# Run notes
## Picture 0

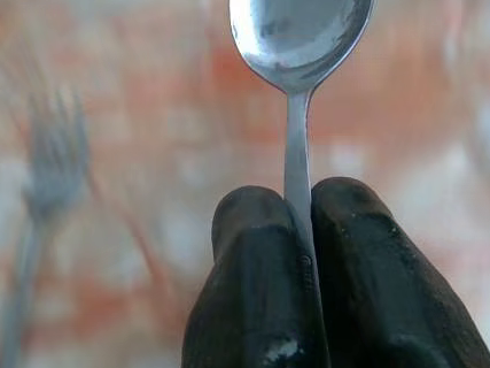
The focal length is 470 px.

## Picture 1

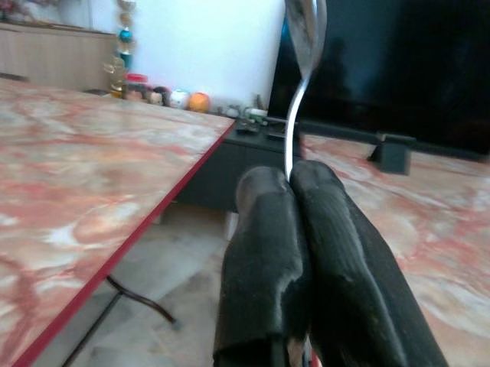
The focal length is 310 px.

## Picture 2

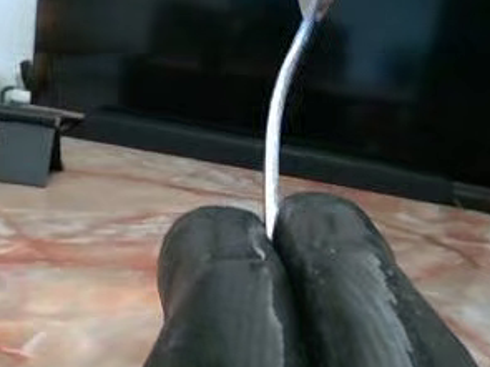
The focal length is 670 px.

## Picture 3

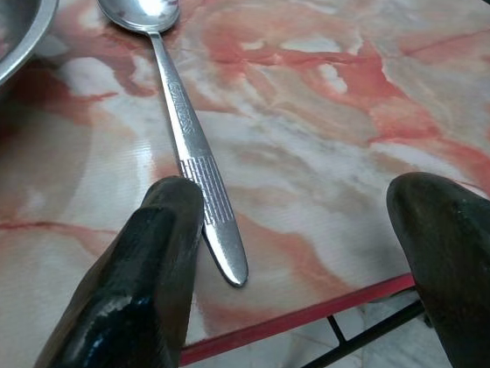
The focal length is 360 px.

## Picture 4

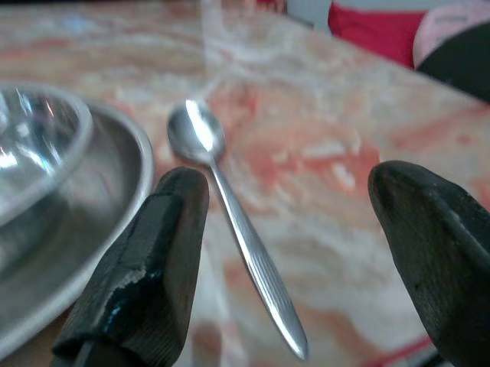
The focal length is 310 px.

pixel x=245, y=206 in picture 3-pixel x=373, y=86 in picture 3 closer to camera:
pixel x=245, y=206 in picture 3
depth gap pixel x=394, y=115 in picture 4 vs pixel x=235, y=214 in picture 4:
4.0 inches
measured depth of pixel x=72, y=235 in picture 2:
23.3 inches
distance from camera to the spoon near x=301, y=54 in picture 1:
4.3 inches
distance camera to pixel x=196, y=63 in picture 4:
14.9 inches
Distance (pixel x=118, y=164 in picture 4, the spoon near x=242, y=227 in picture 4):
3.1 inches
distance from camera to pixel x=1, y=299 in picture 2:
18.0 inches
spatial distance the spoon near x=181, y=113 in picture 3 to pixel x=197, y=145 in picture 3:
0.7 inches
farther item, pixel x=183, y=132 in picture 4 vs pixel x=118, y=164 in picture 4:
pixel x=183, y=132 in picture 4
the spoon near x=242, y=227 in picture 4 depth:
6.6 inches
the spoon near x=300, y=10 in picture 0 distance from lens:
4.9 inches
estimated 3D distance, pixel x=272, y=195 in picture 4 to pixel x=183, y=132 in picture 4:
2.9 inches
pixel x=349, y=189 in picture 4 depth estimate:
7.7 inches
